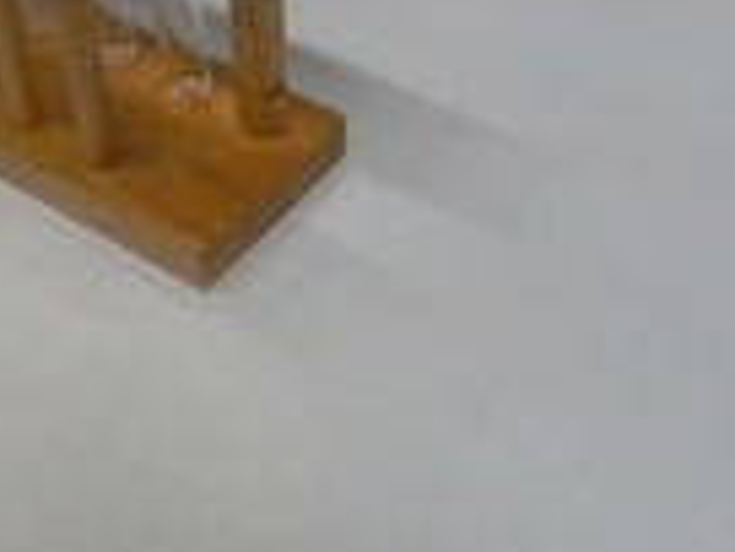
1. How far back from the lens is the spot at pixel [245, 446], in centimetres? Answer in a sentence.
The distance between the lens and the spot at pixel [245, 446] is 28 centimetres.
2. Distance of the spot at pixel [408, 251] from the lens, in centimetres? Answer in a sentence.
The depth of the spot at pixel [408, 251] is 32 centimetres.
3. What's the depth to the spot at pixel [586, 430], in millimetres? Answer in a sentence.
In camera coordinates, the spot at pixel [586, 430] has a depth of 286 millimetres.
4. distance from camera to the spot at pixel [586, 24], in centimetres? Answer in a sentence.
The spot at pixel [586, 24] sits 39 centimetres from the camera.
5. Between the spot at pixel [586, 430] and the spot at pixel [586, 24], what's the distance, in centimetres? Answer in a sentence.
The vector from the spot at pixel [586, 430] to the spot at pixel [586, 24] has a length of 16 centimetres.
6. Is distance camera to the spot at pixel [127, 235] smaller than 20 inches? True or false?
True.
